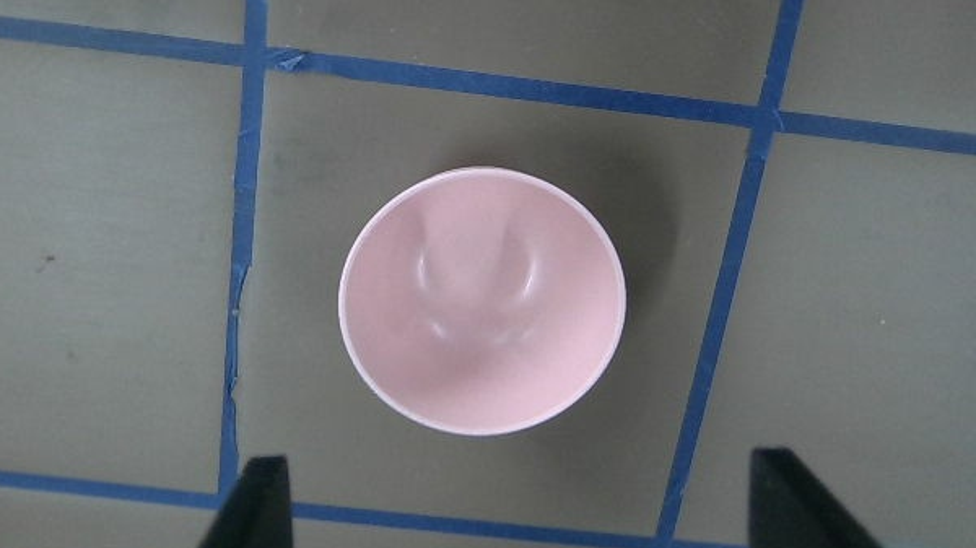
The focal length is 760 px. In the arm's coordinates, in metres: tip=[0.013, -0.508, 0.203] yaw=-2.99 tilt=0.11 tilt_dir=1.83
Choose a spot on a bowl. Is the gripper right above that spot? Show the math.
Bowl: pixel (482, 283)
Spot straight below the gripper: (481, 229)
Error right in the image ~ 0.001 m
Error up in the image ~ -0.028 m
Image right, in the arm's axes = (cos(yaw), sin(yaw)) = (cos(-2.99), sin(-2.99)) = (-0.989, -0.151)
Image up, in the arm's axes = (-sin(yaw), cos(yaw)) = (0.151, -0.989)
Move = error right * image right + error up * image up = 0.001 * (-0.989, -0.151) + (-0.028) * (0.151, -0.989) = (-0.005, 0.028) m
Goal = tip + move = (0.013, -0.508) + (-0.005, 0.028) = (0.008, -0.480) m
Length of the move = sqrt((-0.005)**2 + 0.028**2) = 0.028 m
Lined up (within 0.02 m)? 0.028 >= 0.02, so no
